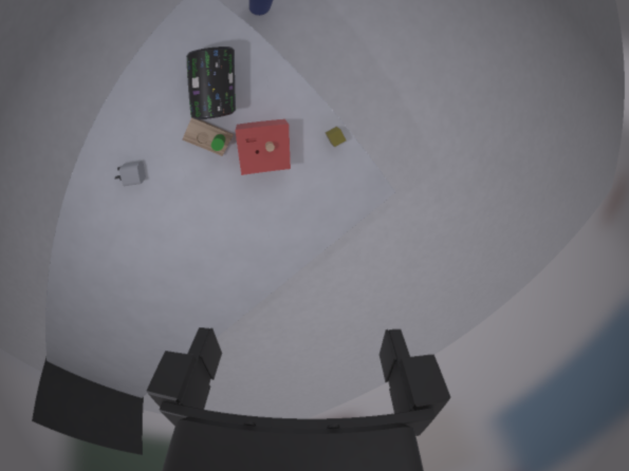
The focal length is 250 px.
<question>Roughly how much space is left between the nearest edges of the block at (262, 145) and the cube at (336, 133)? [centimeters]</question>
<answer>7.4 cm</answer>
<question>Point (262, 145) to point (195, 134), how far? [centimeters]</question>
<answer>12.6 cm</answer>
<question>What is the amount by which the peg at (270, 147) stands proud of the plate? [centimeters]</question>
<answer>1.4 cm</answer>
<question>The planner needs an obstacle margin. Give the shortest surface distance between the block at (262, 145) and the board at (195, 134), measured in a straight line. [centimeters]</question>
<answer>0.7 cm</answer>
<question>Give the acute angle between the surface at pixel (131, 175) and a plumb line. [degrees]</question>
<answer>89 deg</answer>
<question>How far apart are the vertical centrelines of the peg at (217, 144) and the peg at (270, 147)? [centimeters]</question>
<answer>8.7 cm</answer>
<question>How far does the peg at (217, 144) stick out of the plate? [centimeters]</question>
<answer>3.4 cm</answer>
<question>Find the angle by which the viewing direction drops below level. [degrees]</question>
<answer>51 deg</answer>
